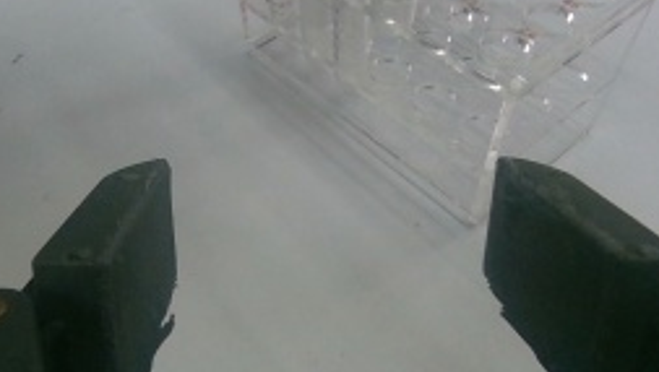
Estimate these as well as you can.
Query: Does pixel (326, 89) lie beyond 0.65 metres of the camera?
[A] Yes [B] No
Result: B
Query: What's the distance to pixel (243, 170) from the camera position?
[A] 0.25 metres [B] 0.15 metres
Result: A
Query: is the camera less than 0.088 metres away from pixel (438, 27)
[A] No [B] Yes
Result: A
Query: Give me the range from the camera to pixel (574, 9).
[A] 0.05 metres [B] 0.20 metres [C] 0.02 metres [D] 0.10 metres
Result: B
